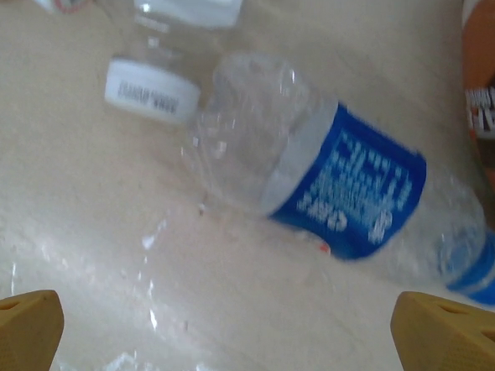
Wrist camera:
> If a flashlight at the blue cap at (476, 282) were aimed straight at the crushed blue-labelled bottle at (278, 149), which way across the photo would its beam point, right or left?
left
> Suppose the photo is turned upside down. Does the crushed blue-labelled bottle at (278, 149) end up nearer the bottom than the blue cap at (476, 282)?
yes
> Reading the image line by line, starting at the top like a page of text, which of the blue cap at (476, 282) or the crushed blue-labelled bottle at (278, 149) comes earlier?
the crushed blue-labelled bottle
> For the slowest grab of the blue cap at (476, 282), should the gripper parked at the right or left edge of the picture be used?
left
